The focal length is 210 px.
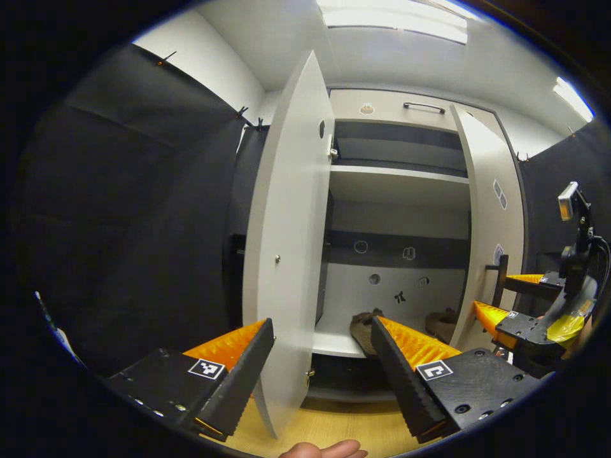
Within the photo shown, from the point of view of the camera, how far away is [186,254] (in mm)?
677

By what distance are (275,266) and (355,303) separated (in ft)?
1.773

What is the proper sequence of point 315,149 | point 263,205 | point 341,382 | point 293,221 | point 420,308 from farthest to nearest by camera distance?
point 420,308, point 341,382, point 315,149, point 293,221, point 263,205

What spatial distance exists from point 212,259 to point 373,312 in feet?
2.198

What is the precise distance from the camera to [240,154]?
91.1 cm

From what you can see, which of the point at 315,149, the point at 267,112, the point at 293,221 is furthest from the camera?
the point at 267,112

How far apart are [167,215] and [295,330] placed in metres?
0.623

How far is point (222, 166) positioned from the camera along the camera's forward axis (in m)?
0.814

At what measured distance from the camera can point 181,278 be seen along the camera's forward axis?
0.651 metres

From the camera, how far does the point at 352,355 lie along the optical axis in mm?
353

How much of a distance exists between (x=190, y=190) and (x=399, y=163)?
77.6 centimetres

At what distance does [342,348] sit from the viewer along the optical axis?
0.382m

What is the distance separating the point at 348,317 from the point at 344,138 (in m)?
0.649

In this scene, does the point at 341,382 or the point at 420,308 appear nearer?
the point at 341,382

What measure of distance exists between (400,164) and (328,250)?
42.5 centimetres

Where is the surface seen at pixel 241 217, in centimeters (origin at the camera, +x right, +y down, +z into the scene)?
(-28.6, -5.9, 87.3)

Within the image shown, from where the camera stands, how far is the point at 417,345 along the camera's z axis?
8.8 centimetres

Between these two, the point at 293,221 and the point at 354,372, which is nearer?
the point at 293,221

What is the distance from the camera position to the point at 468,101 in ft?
1.228

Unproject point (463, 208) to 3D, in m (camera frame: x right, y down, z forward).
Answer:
(0.534, -0.083, 0.541)

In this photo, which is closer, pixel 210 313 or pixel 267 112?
pixel 210 313

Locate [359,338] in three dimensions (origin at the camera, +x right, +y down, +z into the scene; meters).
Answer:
(0.113, 0.276, 0.377)

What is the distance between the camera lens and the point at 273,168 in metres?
0.157
